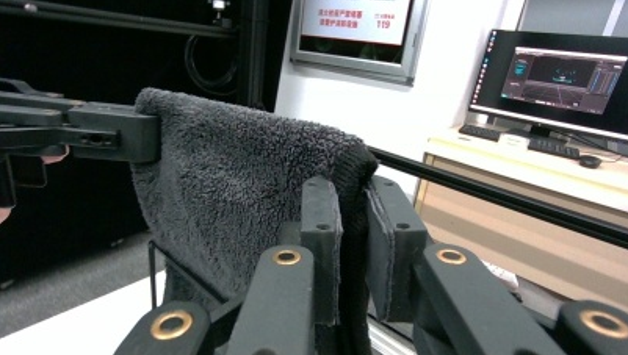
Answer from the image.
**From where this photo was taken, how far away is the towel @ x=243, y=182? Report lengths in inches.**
Approximately 6 in

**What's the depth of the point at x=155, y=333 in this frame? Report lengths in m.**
Approximately 0.05 m

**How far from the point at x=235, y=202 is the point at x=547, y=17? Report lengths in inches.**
Approximately 74 in

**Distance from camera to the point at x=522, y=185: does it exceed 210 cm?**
Nope

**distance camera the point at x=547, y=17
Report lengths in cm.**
Approximately 151 cm

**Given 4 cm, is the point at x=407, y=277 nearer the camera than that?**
Nope

